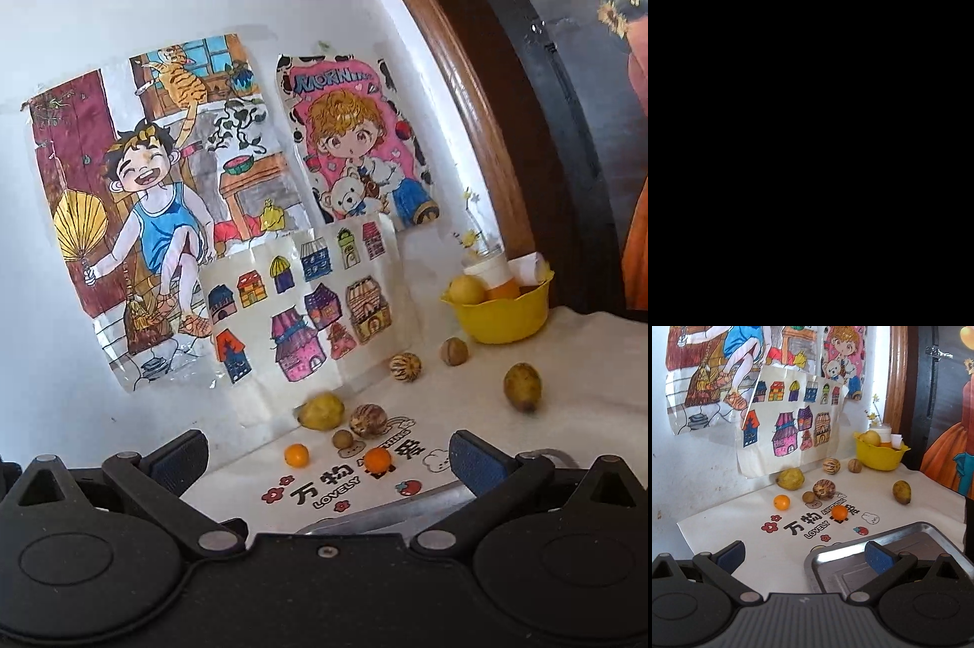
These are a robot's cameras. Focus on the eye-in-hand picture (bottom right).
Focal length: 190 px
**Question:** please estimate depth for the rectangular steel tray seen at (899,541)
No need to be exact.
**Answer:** 33 cm

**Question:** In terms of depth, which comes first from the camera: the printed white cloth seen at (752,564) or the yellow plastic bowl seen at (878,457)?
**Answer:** the printed white cloth

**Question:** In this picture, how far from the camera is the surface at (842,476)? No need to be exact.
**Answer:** 58 cm

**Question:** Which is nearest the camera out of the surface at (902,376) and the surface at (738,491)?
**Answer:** the surface at (738,491)

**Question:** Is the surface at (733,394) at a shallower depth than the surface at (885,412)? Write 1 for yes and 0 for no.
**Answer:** 1

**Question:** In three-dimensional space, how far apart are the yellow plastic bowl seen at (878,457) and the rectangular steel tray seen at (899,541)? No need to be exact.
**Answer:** 34 cm

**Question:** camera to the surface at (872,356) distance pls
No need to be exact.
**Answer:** 60 cm

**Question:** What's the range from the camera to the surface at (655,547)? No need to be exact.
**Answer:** 28 cm

